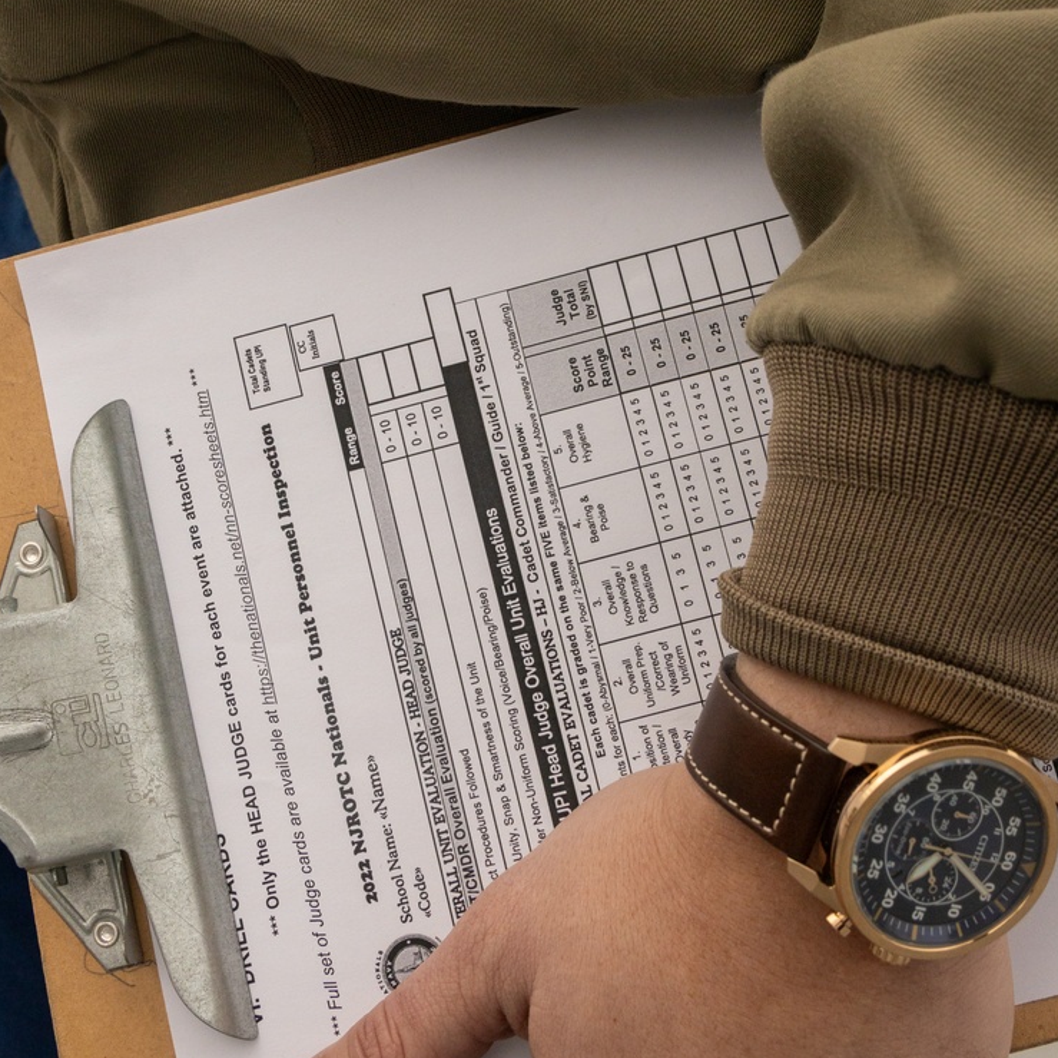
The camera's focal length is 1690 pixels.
Input: Find which of the metal clipboard clip and the wristwatch lies farther from the camera.
A. the metal clipboard clip
B. the wristwatch
Output: A
Input: How wide is the dark blue watch dial, so I know how far to open the claw?
A. 126 mm
B. 23 mm
C. 71 mm
D. 40 mm
Output: D
Input: Is the breadth of the gold watch case smaller than 25 mm?
A. Yes
B. No
Output: B
